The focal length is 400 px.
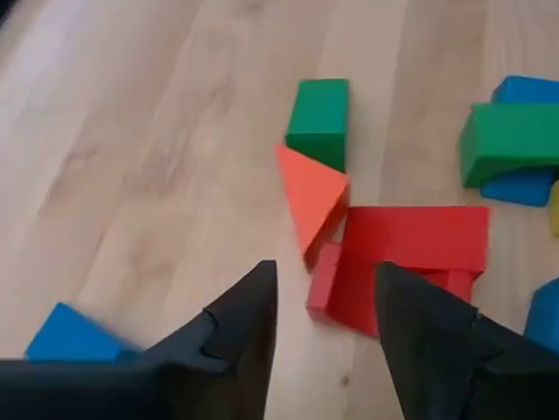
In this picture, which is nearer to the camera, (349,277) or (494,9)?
(349,277)

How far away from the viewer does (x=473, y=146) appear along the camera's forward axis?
180 mm

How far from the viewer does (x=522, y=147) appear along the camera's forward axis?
170 millimetres

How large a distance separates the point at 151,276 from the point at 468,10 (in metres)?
0.243

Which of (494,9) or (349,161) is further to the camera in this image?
(494,9)

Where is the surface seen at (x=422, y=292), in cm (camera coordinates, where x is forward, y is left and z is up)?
(8.3, -3.0, -1.7)

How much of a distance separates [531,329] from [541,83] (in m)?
0.115

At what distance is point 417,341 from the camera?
7.7 cm

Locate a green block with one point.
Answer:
[320,117]

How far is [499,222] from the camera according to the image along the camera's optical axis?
18.6 cm

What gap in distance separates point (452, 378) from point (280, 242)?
0.139 metres

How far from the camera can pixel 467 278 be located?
0.505 ft

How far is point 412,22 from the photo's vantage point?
247 millimetres

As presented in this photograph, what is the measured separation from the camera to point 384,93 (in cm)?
22.8

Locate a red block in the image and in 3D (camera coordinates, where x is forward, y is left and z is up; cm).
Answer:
(409, 257), at (17.2, -5.6, -2.1)

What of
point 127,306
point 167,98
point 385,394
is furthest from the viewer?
point 167,98

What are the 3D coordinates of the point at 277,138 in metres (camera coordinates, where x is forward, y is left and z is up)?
(0.227, 0.001, 0.040)

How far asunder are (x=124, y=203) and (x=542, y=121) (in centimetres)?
21.2

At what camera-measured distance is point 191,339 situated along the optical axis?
65mm

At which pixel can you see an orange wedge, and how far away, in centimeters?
(311,193), 17.6 centimeters
